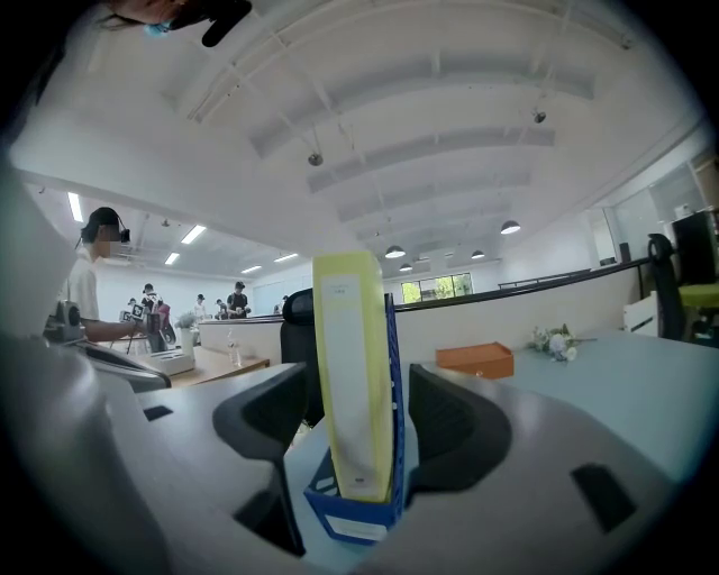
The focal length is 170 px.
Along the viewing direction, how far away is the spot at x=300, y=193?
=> 337.9 cm
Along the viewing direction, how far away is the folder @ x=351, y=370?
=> 10.0 cm
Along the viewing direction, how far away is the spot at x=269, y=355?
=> 95.4 cm
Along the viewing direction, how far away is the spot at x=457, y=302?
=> 65.4 cm
